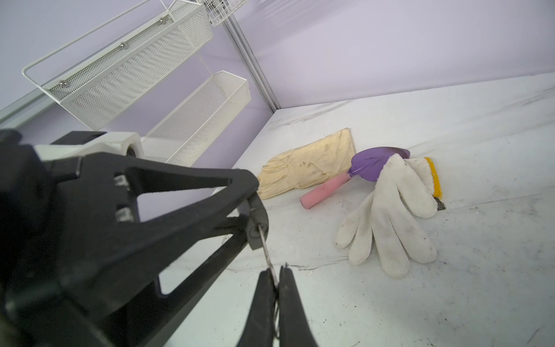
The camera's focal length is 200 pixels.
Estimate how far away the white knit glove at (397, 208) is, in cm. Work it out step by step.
Actual size: about 16.5 cm
Edge pixels: (380, 261), (414, 159)
Size in pixels = sqrt((414 - 380)^2 + (261 - 159)^2) = 108 px
Distance = focal length * actual size / size in pixels = 200 * 16.5 / 108 = 30.6 cm
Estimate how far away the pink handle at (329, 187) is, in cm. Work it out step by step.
Actual size: about 10.1 cm
Edge pixels: (301, 204), (349, 175)
Size in pixels = sqrt((349 - 301)^2 + (204 - 175)^2) = 56 px
Distance = focal length * actual size / size in pixels = 200 * 10.1 / 56 = 36.1 cm
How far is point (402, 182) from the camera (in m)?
0.298
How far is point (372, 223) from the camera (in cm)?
28.6
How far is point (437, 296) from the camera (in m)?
0.218
